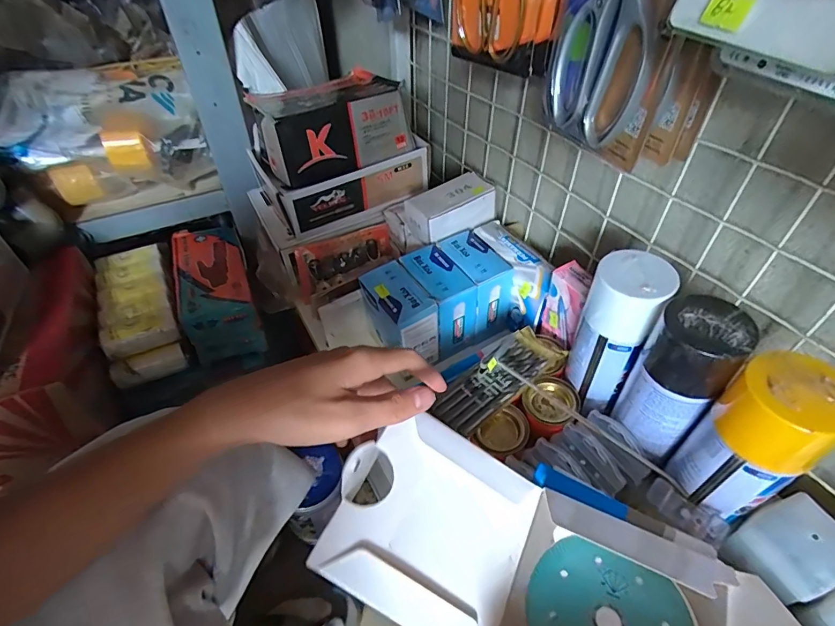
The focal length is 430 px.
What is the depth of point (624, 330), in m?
0.381
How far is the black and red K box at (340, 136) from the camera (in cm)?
61.2
